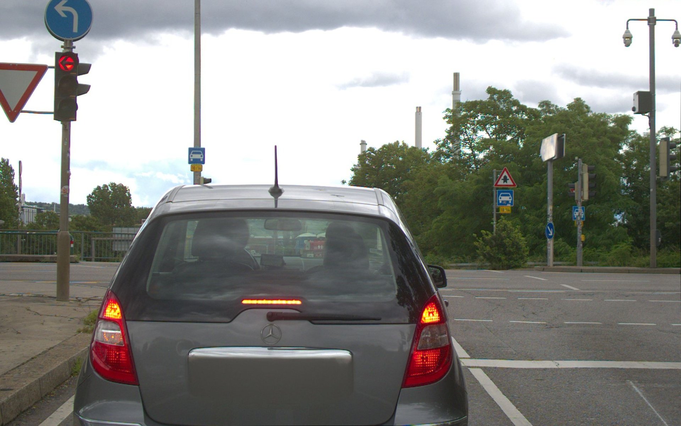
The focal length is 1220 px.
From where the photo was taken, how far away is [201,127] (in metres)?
43.8

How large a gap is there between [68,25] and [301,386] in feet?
36.6

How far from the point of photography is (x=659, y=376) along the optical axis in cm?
1078

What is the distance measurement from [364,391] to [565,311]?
42.8 feet

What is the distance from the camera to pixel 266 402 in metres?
5.22

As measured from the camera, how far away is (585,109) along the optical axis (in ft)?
201

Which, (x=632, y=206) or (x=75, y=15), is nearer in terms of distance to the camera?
(x=75, y=15)

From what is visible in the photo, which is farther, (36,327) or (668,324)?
(668,324)

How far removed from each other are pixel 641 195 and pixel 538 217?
4997 millimetres

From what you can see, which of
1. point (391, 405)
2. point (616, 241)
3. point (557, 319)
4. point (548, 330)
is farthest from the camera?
point (616, 241)

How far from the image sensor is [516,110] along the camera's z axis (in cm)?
7369

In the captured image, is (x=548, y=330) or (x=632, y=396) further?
(x=548, y=330)

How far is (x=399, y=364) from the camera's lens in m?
5.10

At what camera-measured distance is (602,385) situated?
33.6 ft

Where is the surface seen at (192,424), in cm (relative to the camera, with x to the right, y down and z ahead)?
(-61, 89, 506)

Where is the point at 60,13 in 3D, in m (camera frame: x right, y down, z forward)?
(-3.49, -2.44, 15.25)

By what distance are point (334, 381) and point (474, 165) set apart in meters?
68.9

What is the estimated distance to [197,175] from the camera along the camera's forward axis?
4346 cm

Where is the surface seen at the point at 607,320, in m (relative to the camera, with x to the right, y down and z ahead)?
(3.62, 1.49, 16.34)

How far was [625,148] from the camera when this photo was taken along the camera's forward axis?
56993 mm

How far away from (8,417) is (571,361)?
19.6 feet

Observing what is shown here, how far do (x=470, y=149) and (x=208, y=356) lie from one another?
7086 centimetres

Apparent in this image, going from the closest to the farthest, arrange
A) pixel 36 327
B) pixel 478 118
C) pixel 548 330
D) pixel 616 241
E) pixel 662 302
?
1. pixel 36 327
2. pixel 548 330
3. pixel 662 302
4. pixel 616 241
5. pixel 478 118
